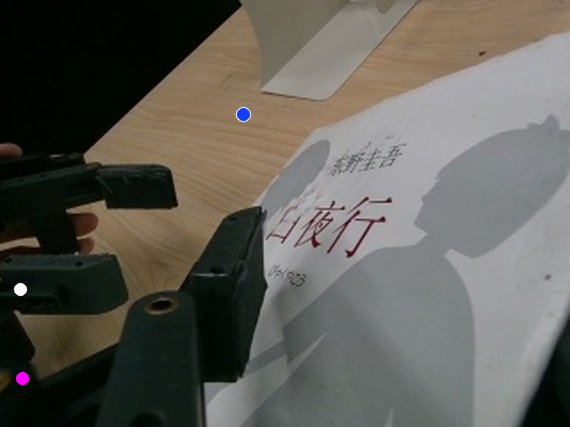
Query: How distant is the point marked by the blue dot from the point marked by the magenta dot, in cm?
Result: About 30.5 cm, straight-line.
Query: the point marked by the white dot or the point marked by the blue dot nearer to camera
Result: the point marked by the white dot
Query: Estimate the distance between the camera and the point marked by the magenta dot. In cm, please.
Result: It's about 5.5 cm away.
